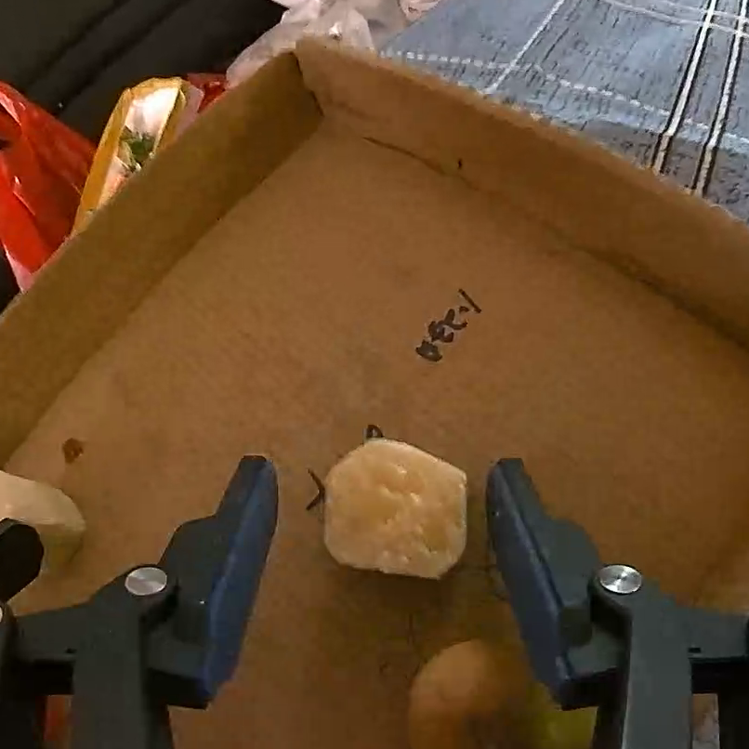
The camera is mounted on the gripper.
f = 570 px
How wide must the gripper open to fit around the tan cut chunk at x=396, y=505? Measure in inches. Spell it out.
One inch.
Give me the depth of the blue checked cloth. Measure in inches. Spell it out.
Eight inches.
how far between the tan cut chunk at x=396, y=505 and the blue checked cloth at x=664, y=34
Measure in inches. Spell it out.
Nine inches.
